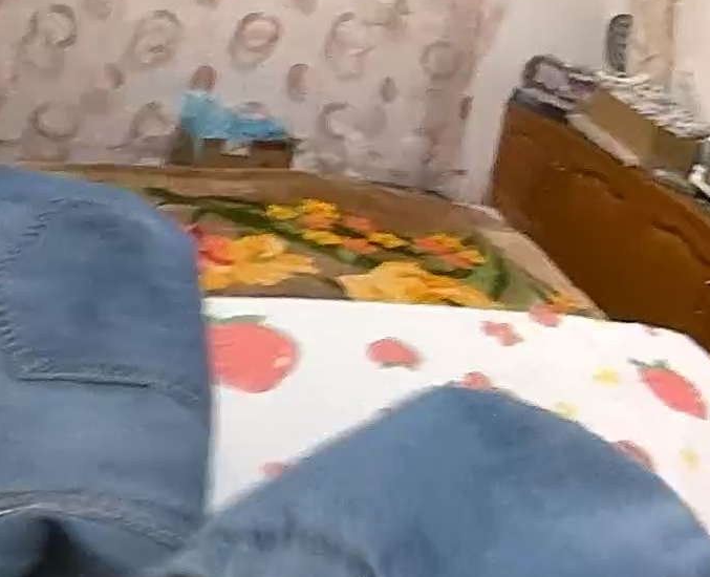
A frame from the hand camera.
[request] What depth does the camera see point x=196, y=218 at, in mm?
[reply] It's roughly 1241 mm from the lens.
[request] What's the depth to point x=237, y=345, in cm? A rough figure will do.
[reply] About 38 cm.
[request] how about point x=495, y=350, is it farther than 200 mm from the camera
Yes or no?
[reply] yes
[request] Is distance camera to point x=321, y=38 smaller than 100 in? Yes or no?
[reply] yes
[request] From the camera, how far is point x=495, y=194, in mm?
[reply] The camera is 2439 mm from point x=495, y=194.
